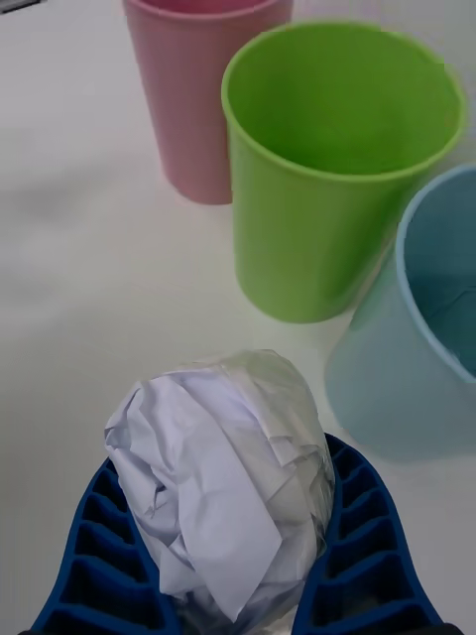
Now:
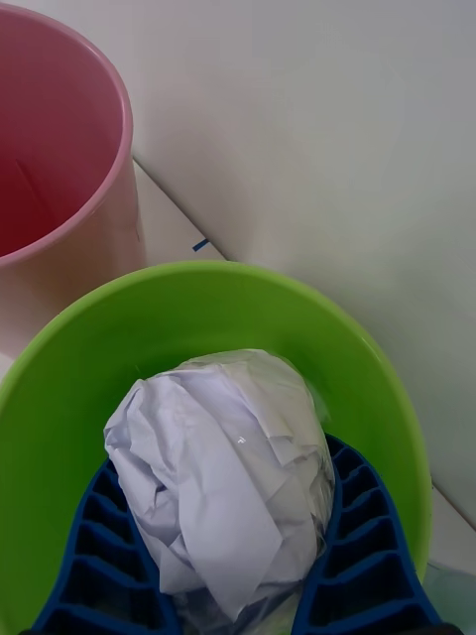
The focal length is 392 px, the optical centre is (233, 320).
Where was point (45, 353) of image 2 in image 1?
[255, 53]
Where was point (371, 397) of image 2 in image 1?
[432, 101]
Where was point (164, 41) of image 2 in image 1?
out of view
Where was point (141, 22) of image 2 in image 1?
out of view
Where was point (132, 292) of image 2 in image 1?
[299, 37]
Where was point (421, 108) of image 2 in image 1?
out of view
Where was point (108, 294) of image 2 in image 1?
[289, 32]
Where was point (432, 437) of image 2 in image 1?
out of view
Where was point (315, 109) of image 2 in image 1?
out of view
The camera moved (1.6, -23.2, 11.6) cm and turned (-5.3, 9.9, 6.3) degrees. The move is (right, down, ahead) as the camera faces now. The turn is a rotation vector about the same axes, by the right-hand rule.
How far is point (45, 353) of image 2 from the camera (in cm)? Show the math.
Same point in image 1: (255, 53)
Lens distortion: small
Corrected for the turn = (255, 53) rotated by (5.3, -9.9, -6.3) degrees = (152, -5)
Shift in y = -5 - 353 = -358 px
Pixels from centre = -5 - 320 = -325 px
Depth = (focal length * move down - pixels from centre * move ahead) / shift = (392 * (-23.2) - (-325) * 11.6) / (-358) = (-9094.4 - (-3770)) / (-358) = -5324.4 / (-358) = 14.9 cm
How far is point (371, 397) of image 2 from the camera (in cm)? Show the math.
Same point in image 1: (432, 101)
Lens distortion: small
Corrected for the turn = (432, 101) rotated by (5.3, -9.9, -6.3) degrees = (336, 50)
Shift in y = 50 - 397 = -347 px
Pixels from centre = 50 - 320 = -270 px
Depth = (focal length * move down - pixels from centre * move ahead) / shift = (392 * (-23.2) - (-270) * 11.6) / (-347) = (-9094.4 - (-3132)) / (-347) = -5962.4 / (-347) = 17.2 cm
